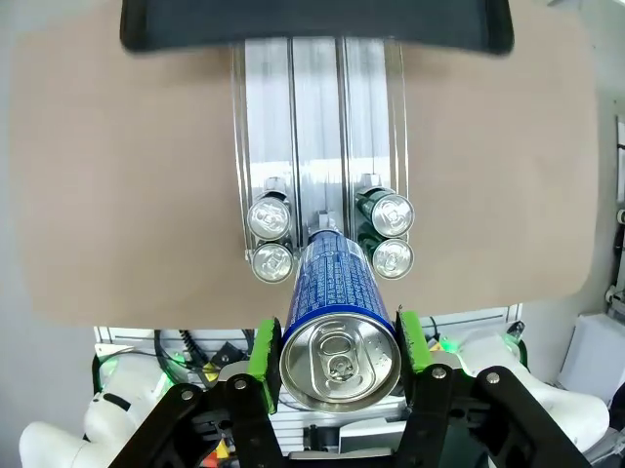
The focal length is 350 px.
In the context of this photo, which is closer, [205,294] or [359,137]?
[359,137]

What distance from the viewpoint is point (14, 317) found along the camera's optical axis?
1.51m

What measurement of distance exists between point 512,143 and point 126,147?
653 mm

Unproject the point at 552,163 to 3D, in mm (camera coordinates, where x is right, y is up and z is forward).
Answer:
(450, 140, 545)

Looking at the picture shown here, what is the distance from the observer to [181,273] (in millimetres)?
559

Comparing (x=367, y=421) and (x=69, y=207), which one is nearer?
(x=69, y=207)

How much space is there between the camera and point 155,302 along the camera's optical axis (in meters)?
0.57

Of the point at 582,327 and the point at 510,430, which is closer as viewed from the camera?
the point at 510,430

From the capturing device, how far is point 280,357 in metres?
0.14

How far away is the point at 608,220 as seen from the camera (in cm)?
154.7

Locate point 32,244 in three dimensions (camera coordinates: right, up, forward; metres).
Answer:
(-0.543, -0.012, 0.536)

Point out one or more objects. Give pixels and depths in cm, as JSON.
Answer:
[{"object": "can", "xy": [337, 323], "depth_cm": 13.6}]

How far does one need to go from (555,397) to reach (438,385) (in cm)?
61.6

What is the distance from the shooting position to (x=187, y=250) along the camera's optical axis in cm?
55.1

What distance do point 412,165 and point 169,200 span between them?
391 millimetres

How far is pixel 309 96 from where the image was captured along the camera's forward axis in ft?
1.65

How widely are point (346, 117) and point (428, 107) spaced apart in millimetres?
136

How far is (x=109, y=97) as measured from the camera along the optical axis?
490 mm
